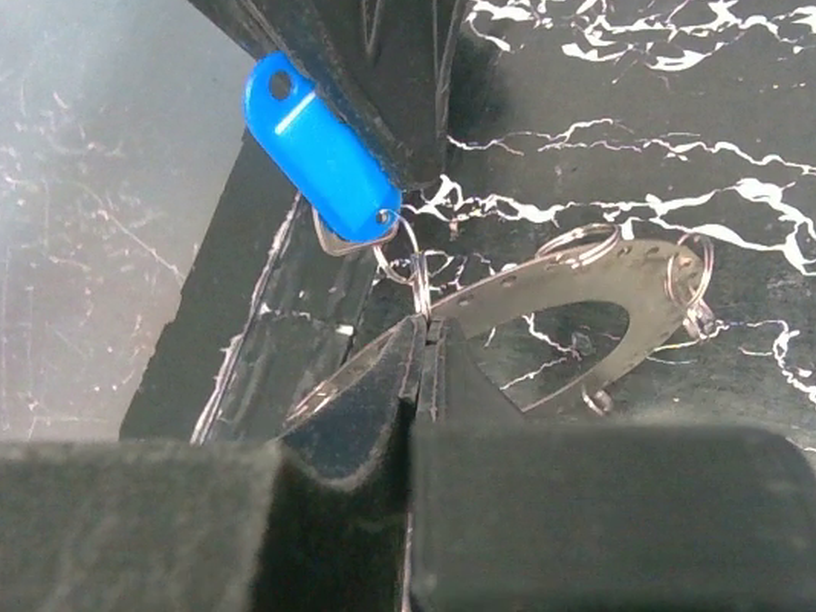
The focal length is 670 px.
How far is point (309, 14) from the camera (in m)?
0.119
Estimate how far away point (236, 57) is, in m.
0.463
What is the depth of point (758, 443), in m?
0.034
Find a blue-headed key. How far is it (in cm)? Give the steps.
Position in the image: (315, 147)
Edges: (287, 176), (348, 127)
Span in the image = sqrt((348 - 287)**2 + (176 - 127)**2) = 78 px
Actual span ~ 1.7 cm
Distance = focal length * actual span / span in the image = 670 * 1.7 / 78 = 14.6 cm
